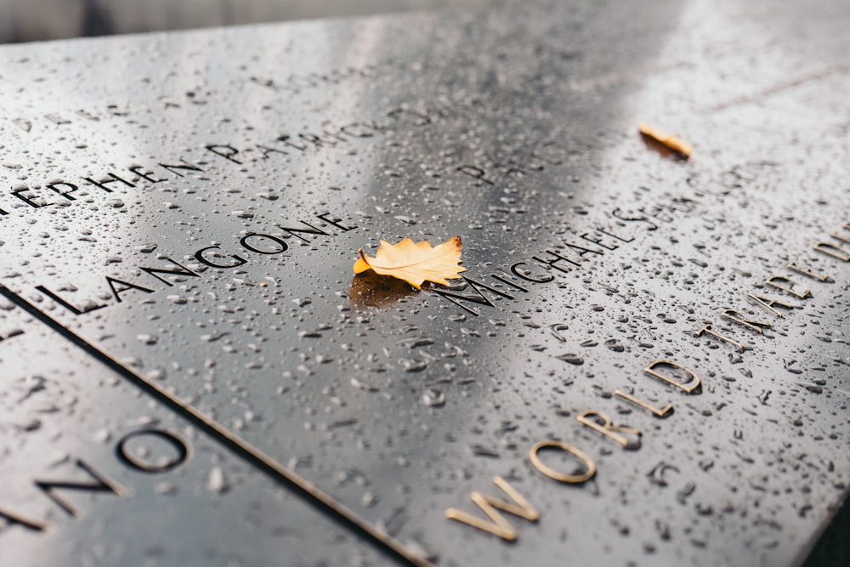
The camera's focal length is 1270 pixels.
<question>Is the separation between the gold-colored letter at (494,513) and the camera under 20 centimeters? Write 1 for yes and 0 for no.</question>
<answer>0</answer>
<question>Guess how far the small yellow leaf fragment at (415,261) is from the lens. I need it in centimeters. No need to be exact.</question>
<answer>64</answer>
<question>Estimate how far from the lens the spot at pixel (150,400) is. I need it in centimeters. No need to be exact.</question>
<answer>50</answer>
<question>Report the depth value at the spot at pixel (647,358). I need it in centimeters. No need to be exact.</question>
<answer>58</answer>
<question>Distance of the spot at pixel (482,231) from the lens in centimeters? No need to be exact.</question>
<answer>70</answer>
